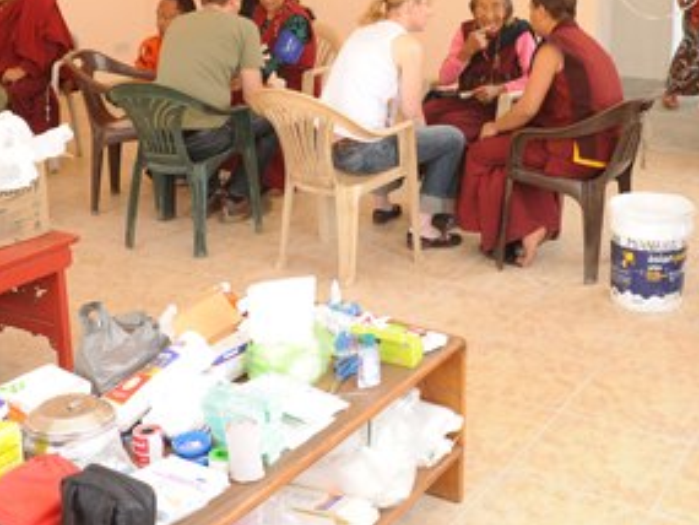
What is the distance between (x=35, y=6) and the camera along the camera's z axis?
5.70 meters

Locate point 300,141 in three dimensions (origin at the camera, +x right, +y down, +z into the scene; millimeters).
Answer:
(-179, -445, 4147)

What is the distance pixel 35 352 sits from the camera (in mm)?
3720

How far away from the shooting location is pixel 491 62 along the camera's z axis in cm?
475

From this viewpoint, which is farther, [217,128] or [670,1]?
[670,1]

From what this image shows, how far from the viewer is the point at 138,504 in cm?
172

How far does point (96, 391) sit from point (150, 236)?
2623mm

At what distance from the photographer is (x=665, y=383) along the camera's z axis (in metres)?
3.35

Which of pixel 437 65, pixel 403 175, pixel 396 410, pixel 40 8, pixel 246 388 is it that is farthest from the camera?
pixel 437 65

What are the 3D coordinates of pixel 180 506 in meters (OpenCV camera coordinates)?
(-0.27, 0.40, 1.88)

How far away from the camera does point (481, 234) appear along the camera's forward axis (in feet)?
14.3

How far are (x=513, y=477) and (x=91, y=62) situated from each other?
3.30m

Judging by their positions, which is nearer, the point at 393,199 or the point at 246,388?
the point at 246,388

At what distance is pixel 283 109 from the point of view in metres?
4.10

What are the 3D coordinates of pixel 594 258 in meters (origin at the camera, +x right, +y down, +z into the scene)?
(0.89, -0.01, 4.13)

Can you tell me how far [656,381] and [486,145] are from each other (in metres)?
1.27

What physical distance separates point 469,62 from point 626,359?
1.77m

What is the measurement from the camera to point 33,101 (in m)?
5.75

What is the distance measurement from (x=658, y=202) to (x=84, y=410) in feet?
8.14

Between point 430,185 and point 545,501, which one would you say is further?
point 430,185

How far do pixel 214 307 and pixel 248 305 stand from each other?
0.44 feet

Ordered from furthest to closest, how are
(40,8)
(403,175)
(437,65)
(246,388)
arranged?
(437,65), (40,8), (403,175), (246,388)

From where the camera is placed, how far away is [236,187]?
517cm
